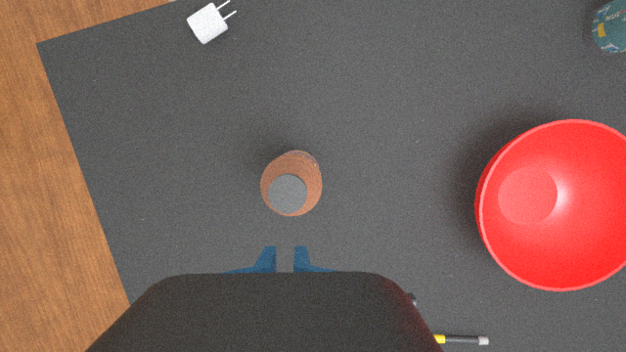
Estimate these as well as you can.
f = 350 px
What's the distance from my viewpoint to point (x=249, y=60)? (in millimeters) 405
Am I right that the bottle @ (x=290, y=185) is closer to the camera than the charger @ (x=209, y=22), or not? Yep
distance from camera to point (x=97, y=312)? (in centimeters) 123.6
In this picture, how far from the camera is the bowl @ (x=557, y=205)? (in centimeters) 41.9
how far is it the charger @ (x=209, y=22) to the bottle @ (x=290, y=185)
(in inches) 8.8
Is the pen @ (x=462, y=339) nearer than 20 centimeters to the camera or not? Nope
